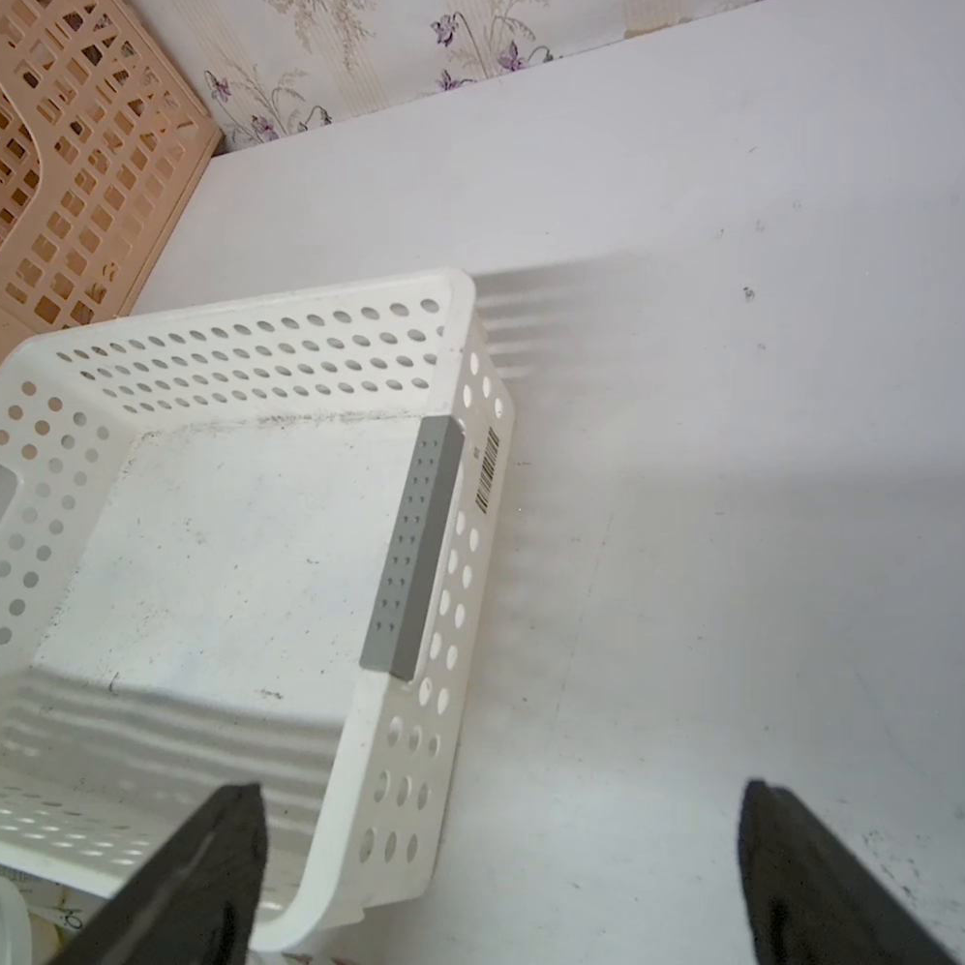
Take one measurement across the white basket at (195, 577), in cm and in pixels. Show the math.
Real size ≈ 22.1 cm
Opposite edges: (80, 887), (278, 296)
Size in pixels = √((278 − 80)² + (887 − 296)²) = 623 px
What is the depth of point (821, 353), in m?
0.273
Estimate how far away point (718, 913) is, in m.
0.199
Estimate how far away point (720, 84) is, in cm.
37.9
